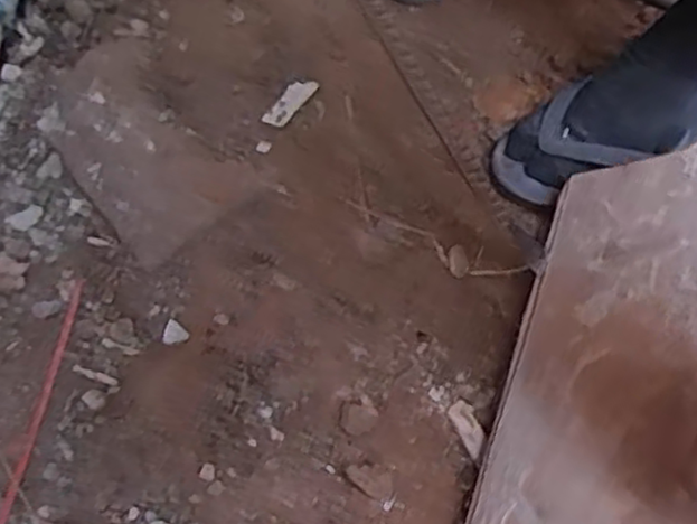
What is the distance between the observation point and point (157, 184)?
2.246 ft

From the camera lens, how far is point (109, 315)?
67.8cm

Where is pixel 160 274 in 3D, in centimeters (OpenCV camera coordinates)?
(-16.0, 1.1, 68.2)

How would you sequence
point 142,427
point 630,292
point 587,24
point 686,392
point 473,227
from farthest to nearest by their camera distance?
1. point 587,24
2. point 473,227
3. point 142,427
4. point 630,292
5. point 686,392

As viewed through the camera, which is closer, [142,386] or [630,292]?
[630,292]

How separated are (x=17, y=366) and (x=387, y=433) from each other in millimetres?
312

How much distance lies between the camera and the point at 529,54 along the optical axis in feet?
2.656

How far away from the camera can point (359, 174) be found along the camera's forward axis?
0.726 metres

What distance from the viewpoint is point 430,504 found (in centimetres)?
63.0

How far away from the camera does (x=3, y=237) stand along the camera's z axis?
695mm

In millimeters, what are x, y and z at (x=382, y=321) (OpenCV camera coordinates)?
(29, 52, 683)

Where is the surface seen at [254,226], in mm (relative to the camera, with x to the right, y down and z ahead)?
(-83, -31, 701)

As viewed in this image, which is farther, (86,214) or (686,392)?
(86,214)

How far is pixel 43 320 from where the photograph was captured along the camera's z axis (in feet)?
2.238

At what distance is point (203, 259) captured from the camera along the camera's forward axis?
2.248 feet

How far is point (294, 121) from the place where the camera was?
72.8 cm

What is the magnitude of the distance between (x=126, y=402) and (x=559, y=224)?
0.393 meters

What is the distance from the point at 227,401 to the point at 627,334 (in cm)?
31.7

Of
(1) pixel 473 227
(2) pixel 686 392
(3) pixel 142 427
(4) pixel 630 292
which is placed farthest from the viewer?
(1) pixel 473 227

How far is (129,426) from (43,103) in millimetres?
302

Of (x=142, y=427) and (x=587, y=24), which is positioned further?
(x=587, y=24)

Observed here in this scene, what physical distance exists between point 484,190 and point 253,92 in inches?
9.76

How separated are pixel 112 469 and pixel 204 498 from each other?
81 millimetres
